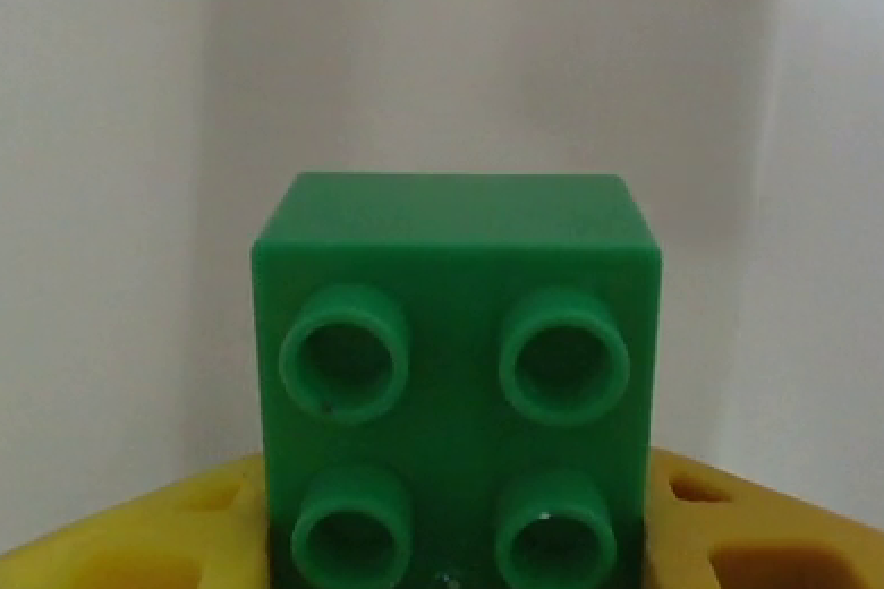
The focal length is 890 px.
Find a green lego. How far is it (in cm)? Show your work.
Pixel: (459, 325)
Opposite edges: (264, 441), (647, 441)
Span in pixels = 647 − 264 = 383 px
Real span ≈ 3.2 cm
Depth = focal length × real span / span in pixels = 890 × 3.2 / 383 = 7.4 cm
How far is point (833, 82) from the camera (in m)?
0.152
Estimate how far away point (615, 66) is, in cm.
15.4
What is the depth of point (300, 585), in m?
0.076
